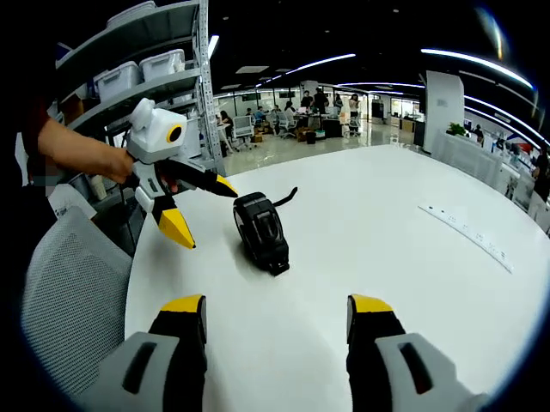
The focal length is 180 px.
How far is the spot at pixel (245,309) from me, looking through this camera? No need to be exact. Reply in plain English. The range from the camera to the spot at pixel (245,309) is 19 cm.
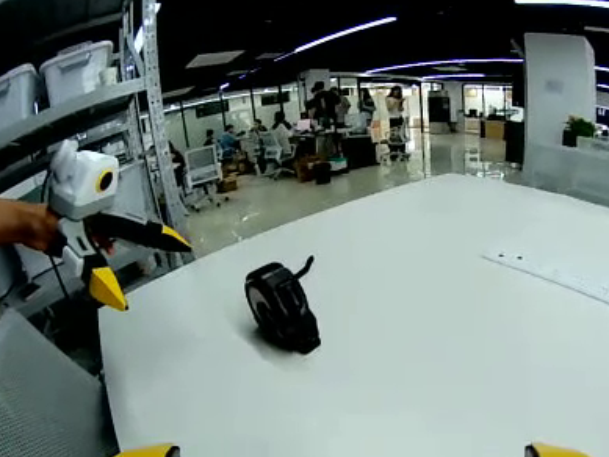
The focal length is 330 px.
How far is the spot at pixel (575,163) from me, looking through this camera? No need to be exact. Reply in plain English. The range from the camera to the spot at pixel (575,163) is 81 cm.
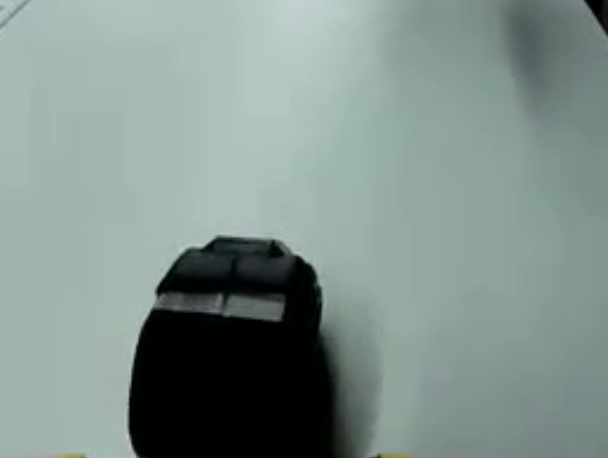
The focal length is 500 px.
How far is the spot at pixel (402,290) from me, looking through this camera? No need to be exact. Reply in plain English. The range from the camera to the spot at pixel (402,290) is 21 cm.
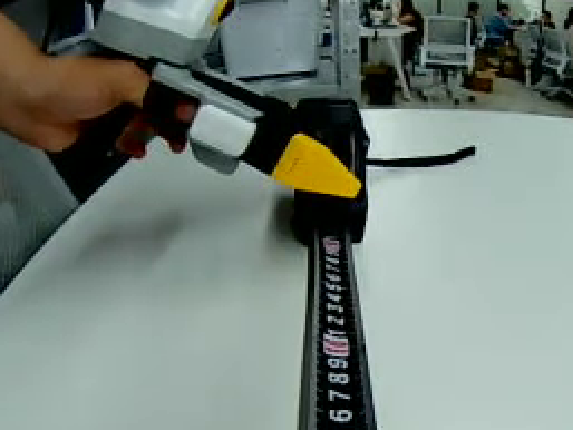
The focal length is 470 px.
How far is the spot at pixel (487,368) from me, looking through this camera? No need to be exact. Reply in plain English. The range from the camera to the spot at pixel (487,368) is 18 cm.
